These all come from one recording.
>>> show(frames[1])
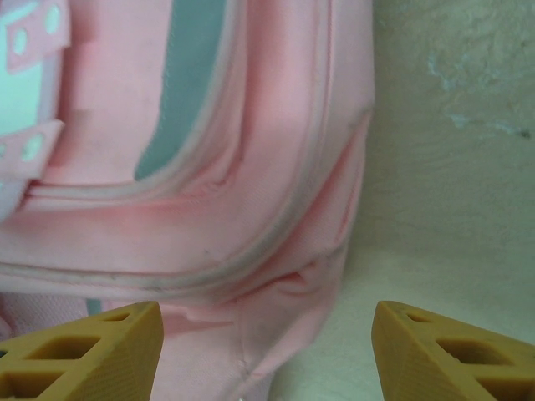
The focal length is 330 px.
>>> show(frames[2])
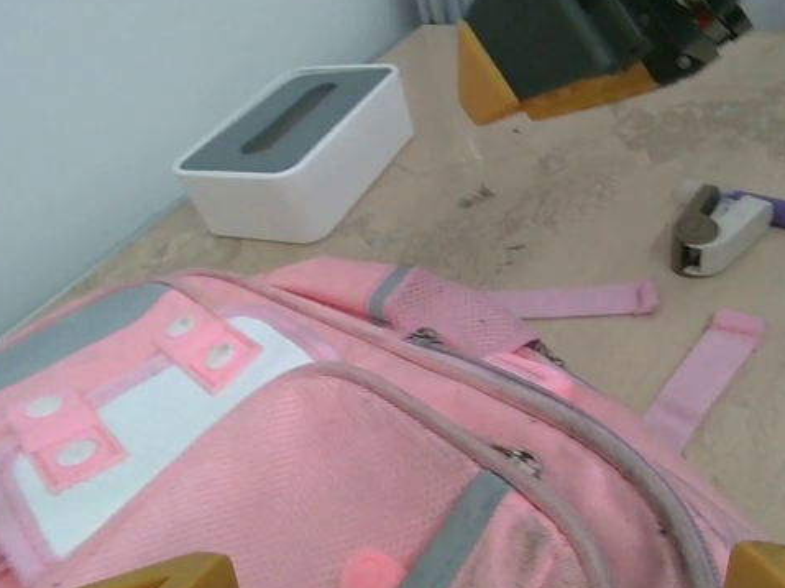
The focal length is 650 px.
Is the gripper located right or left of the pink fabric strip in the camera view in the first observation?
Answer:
right
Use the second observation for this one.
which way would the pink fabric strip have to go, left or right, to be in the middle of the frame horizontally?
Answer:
left
